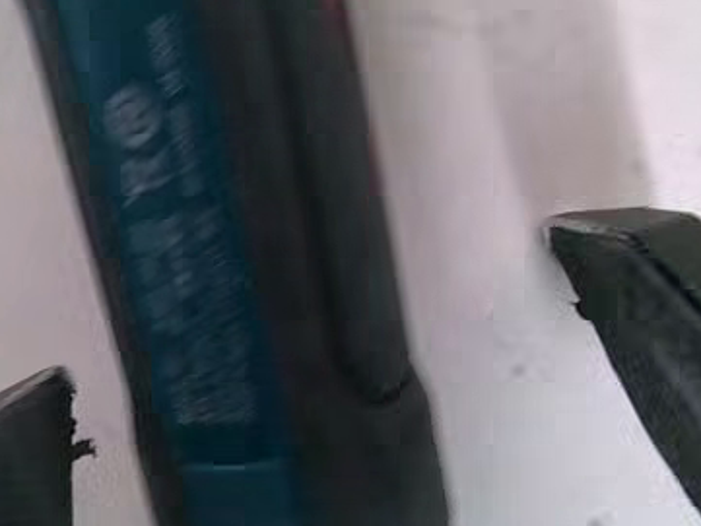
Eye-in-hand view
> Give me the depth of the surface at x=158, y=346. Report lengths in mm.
Its depth is about 83 mm.
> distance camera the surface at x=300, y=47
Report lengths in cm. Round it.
It's roughly 8 cm from the lens.
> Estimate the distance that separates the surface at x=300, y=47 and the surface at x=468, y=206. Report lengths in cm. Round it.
Somewhere around 4 cm.
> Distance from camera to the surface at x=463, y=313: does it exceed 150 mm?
no
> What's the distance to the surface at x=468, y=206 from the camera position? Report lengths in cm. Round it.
11 cm, roughly.
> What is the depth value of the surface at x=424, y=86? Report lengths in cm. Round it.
Depth: 11 cm.
